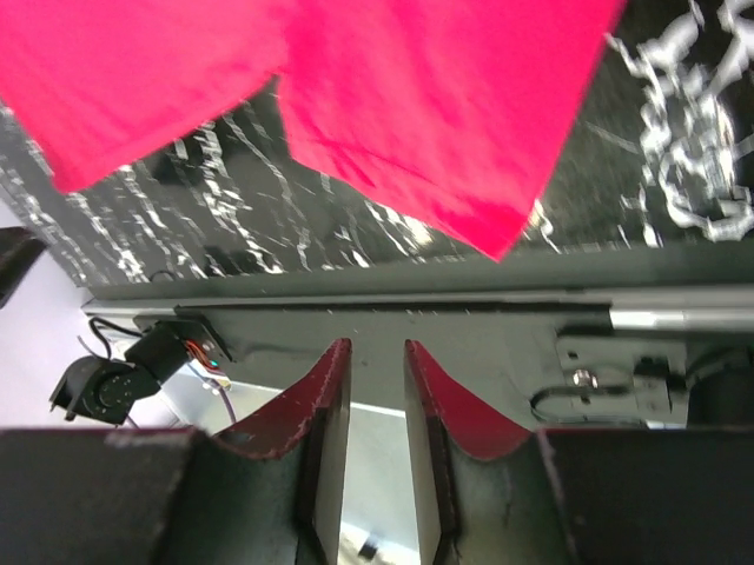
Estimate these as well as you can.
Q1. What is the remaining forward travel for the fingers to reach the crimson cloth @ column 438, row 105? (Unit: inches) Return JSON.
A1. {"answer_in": 5.5}

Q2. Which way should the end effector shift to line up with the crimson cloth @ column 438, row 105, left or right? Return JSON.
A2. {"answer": "right"}

